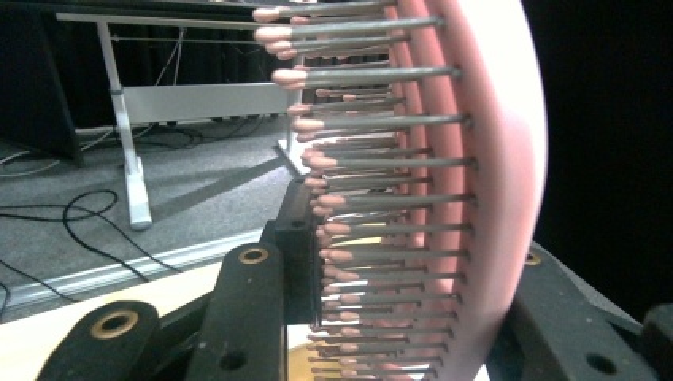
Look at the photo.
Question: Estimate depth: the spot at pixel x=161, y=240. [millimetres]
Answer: 1232

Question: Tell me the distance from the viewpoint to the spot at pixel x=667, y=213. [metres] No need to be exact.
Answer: 0.71

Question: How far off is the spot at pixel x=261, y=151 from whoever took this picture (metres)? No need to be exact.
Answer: 1.84

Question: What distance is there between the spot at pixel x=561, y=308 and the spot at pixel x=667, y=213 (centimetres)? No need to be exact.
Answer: 92

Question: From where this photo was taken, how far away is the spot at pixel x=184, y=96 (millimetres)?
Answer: 1454

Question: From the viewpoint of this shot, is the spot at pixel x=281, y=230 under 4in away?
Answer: Yes.

